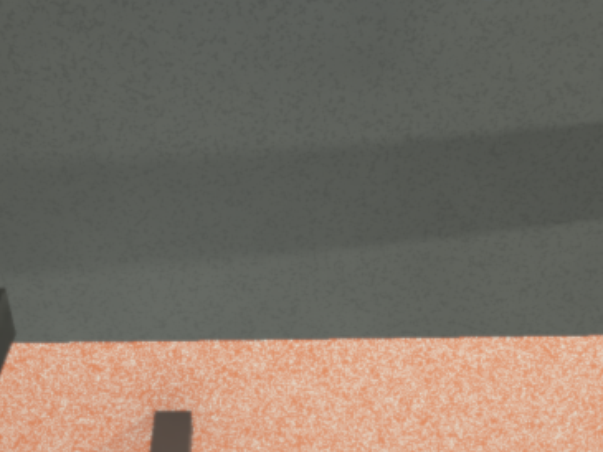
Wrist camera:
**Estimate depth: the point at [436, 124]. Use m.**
0.317 metres.

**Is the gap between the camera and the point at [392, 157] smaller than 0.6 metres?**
Yes.

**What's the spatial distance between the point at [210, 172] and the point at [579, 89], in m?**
0.156 metres.

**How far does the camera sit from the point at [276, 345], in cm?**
173.5 centimetres.

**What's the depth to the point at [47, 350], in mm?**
1708 millimetres.

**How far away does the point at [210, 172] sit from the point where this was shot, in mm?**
325 millimetres.

